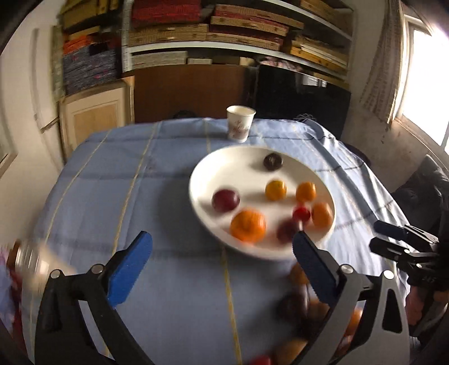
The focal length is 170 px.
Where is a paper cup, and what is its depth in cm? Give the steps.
Location: (240, 117)
Edge pixels: (227, 119), (250, 127)
Apparent span = √((250 − 227)² + (127 − 119)²) = 24 px
Real span ≈ 6.2 cm
Depth = focal length × real span / apparent span = 170 × 6.2 / 24 = 43.9 cm
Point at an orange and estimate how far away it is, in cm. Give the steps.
Location: (248, 226)
Edge pixels: (245, 241), (251, 209)
Apparent span = √((251 − 245)² + (241 − 209)²) = 33 px
Real span ≈ 4.2 cm
Depth = focal length × real span / apparent span = 170 × 4.2 / 33 = 21.6 cm
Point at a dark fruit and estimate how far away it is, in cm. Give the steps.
Location: (225, 199)
Edge pixels: (212, 200), (239, 200)
Apparent span = 239 − 212 = 27 px
Real span ≈ 4.0 cm
Depth = focal length × real span / apparent span = 170 × 4.0 / 27 = 25.2 cm
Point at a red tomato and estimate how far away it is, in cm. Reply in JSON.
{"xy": [301, 213], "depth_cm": 24.5}
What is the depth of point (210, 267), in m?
0.208
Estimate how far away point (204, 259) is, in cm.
21.6
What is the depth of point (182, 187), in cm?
31.1
